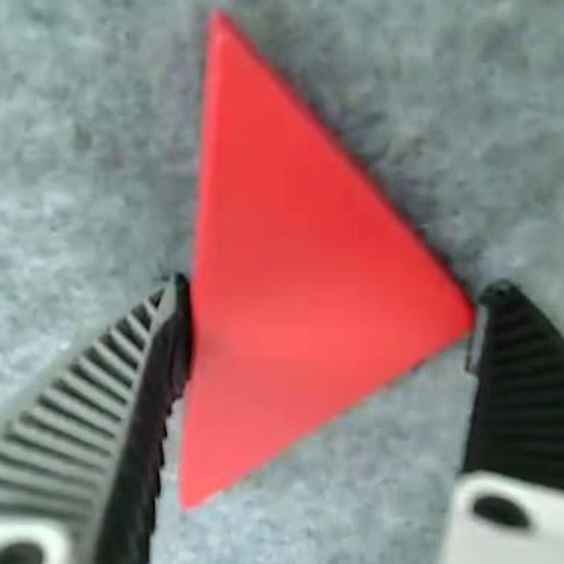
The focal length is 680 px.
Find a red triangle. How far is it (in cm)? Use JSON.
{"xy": [319, 298], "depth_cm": 11.3}
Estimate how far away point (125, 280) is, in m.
0.120
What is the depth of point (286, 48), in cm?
9.7
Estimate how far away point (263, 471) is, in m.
0.148
